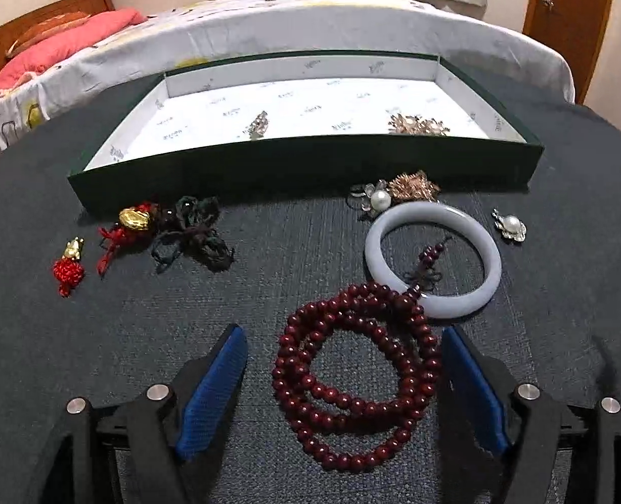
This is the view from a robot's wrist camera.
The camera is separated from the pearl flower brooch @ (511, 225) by 15.1cm.
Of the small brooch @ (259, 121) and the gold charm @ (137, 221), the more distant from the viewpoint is the small brooch.
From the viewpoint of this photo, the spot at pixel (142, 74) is 52.1cm away.
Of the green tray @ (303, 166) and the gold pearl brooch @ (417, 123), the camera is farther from the gold pearl brooch.
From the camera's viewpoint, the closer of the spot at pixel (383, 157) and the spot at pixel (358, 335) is the spot at pixel (358, 335).
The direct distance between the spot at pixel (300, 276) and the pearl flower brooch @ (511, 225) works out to 12.1cm.
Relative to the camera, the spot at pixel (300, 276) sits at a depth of 14.4cm.
